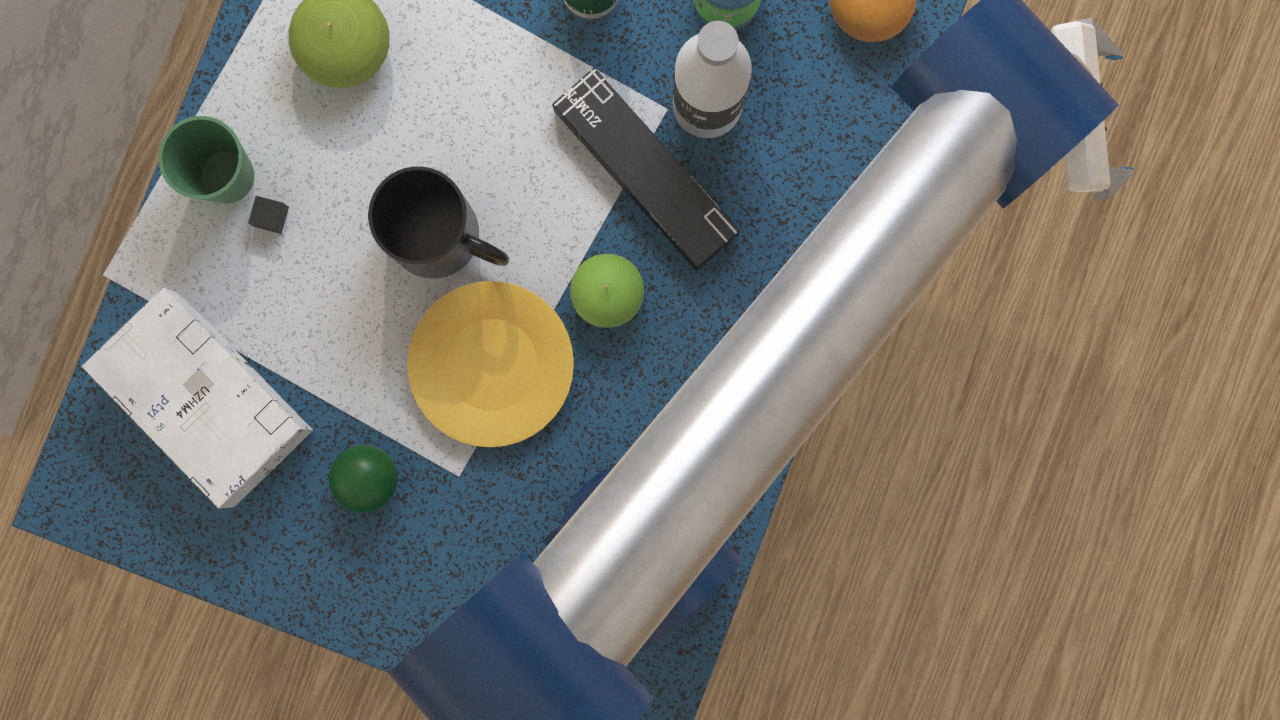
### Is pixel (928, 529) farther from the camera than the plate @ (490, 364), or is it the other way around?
pixel (928, 529)

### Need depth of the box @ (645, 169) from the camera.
1.53 meters

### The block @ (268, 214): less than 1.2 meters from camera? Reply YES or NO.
NO

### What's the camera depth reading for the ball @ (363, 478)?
1.50 meters

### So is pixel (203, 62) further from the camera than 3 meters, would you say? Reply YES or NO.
NO

